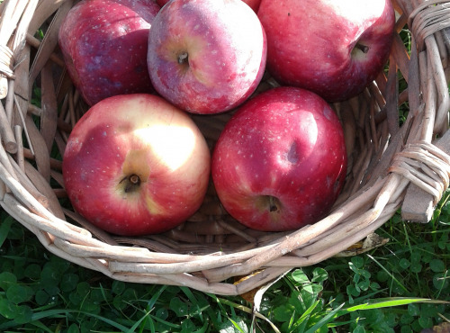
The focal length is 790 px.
Side to side, the width of the apple in basket at pixel column 136, row 166 is about 0.078 metres.
